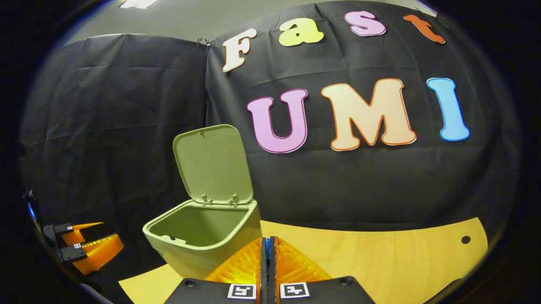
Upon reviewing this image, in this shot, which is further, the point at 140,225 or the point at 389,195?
the point at 140,225

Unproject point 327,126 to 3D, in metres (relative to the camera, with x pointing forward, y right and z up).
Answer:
(0.720, 0.246, 0.130)

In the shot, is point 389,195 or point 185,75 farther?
point 185,75

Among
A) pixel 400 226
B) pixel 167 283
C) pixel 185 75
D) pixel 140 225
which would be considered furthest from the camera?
pixel 185 75

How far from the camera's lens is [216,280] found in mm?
64

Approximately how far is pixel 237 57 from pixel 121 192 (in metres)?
1.233

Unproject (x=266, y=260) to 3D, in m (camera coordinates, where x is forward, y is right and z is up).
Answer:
(0.091, -0.002, -0.078)

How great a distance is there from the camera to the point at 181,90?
1.017 meters

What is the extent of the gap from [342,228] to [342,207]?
0.125 meters

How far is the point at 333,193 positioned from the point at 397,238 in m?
0.374

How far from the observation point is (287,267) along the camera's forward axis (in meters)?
0.082

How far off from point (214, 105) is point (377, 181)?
3.461 ft

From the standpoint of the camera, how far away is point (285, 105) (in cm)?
82.2

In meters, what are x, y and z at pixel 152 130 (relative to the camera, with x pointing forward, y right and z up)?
(0.898, -0.738, 0.185)

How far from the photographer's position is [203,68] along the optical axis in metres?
1.133

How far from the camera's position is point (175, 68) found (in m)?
0.965

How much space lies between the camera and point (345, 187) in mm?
684

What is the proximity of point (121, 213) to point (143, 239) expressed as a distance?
0.880 ft

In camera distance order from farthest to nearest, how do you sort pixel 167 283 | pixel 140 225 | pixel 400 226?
pixel 140 225 > pixel 400 226 > pixel 167 283

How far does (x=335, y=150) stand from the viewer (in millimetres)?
704

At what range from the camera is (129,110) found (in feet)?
2.598

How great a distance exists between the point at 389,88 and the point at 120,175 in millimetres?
1514

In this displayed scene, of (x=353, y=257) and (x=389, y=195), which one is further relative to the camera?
(x=389, y=195)
